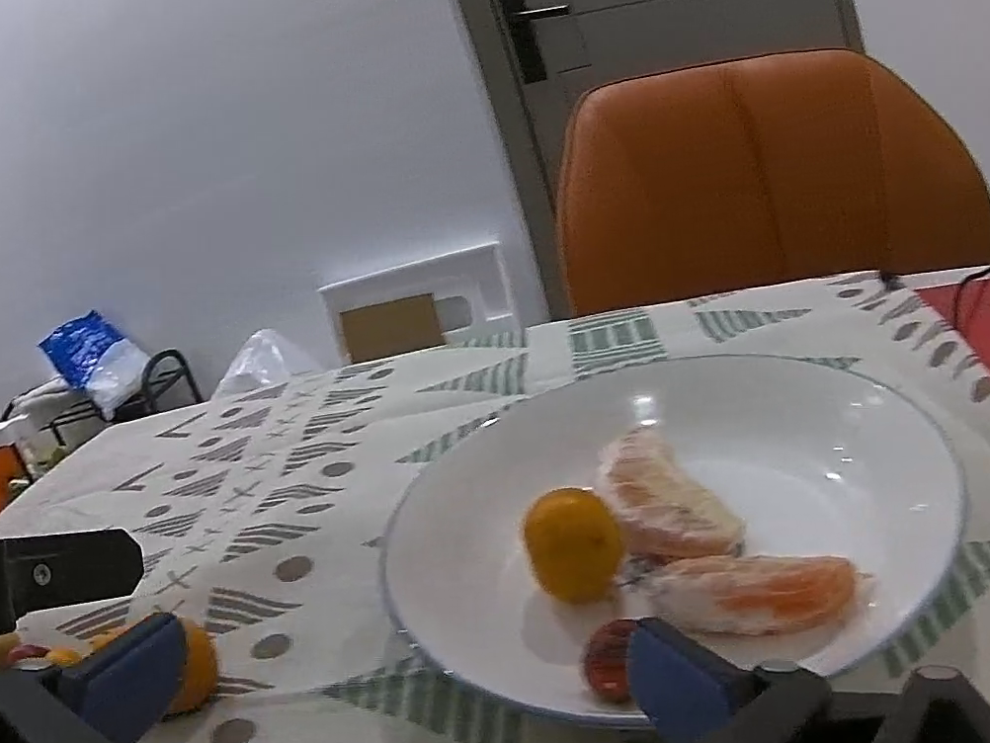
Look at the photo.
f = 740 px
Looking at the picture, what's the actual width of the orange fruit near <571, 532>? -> About 32 mm.
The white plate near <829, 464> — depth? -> About 250 mm.
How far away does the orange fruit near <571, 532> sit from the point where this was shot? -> About 238 mm.
